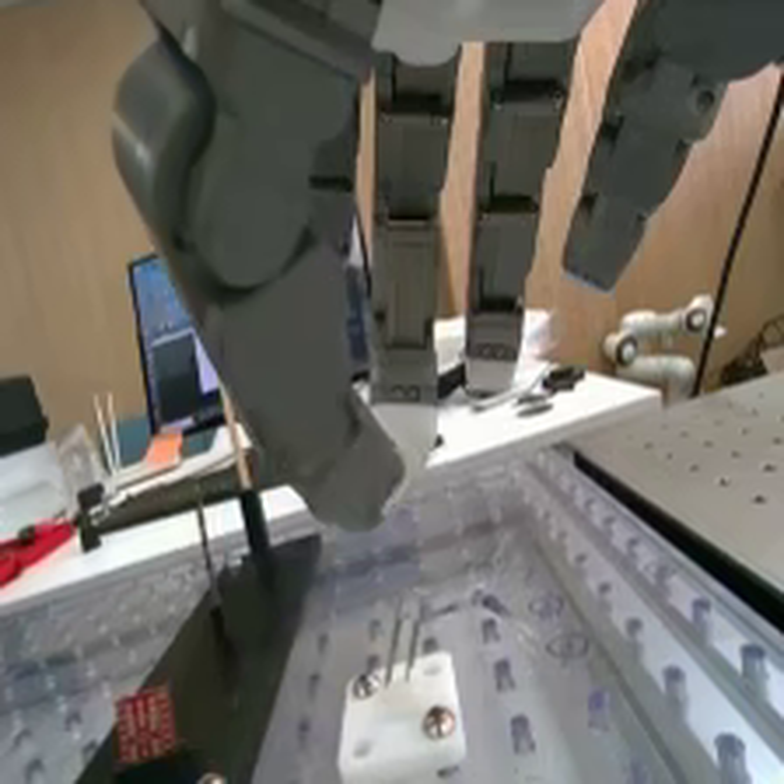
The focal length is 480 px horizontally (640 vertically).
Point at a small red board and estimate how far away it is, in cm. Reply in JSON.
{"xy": [145, 719], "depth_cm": 16.5}
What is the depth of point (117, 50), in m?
2.646
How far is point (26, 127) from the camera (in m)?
2.682
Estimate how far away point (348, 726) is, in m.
0.159
